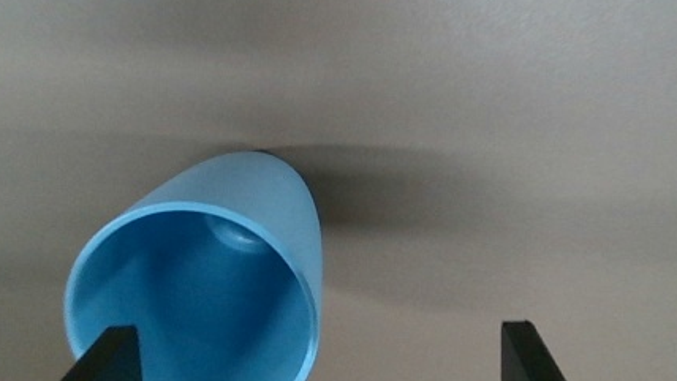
**Where does the light-blue cup at 209,266 sit laterally compared with the fingertips?**
Left: 5.7 cm

**Please report the distance between the lens and the light-blue cup at 209,266.**
Approximately 27.5 cm

